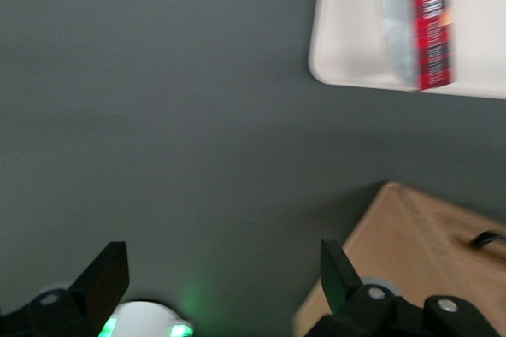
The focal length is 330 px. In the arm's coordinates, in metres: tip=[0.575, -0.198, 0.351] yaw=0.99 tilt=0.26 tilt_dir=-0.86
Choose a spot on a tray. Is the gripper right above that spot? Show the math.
Tray: pixel (355, 29)
Where the gripper would land: (253, 76)
Error right in the image: about 0.136 m
Error up in the image: about 0.066 m
Image right, in the arm's axes = (cos(yaw), sin(yaw)) = (cos(0.99), sin(0.99)) = (0.549, 0.836)
Image up, in the arm's axes = (-sin(yaw), cos(yaw)) = (-0.836, 0.549)
Move = error right * image right + error up * image up = 0.136 * (0.549, 0.836) + 0.066 * (-0.836, 0.549) = (0.019, 0.150) m
Target = tip + move = (0.575, -0.198) + (0.019, 0.150) = (0.594, -0.048) m
Length of the move = sqrt(0.019^2 + 0.150^2) = 0.151 m
Lined up (within 0.02 m)? 0.151 >= 0.02, so no
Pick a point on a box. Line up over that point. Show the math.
Box: pixel (427, 12)
Where the gripper would land: (253, 76)
Error right in the image: about 0.161 m
Error up in the image: about 0.096 m
Image right, in the arm's axes = (cos(yaw), sin(yaw)) = (cos(0.99), sin(0.99)) = (0.549, 0.836)
Image up, in the arm's axes = (-sin(yaw), cos(yaw)) = (-0.836, 0.549)
Move = error right * image right + error up * image up = 0.161 * (0.549, 0.836) + 0.096 * (-0.836, 0.549) = (0.008, 0.187) m
Target = tip + move = (0.575, -0.198) + (0.008, 0.187) = (0.583, -0.011) m
Length of the move = sqrt(0.008^2 + 0.187^2) = 0.187 m
Lined up already (within 0.02 m)? 0.187 >= 0.02, so no
